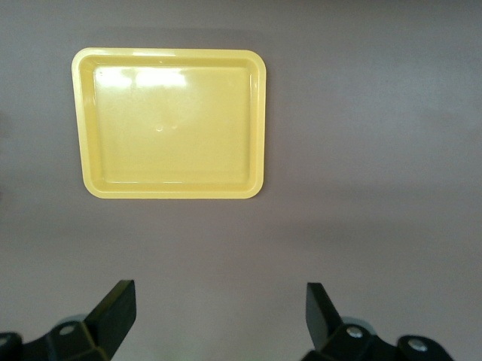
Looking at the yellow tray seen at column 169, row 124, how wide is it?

336 mm.

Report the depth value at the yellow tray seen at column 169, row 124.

549 mm.

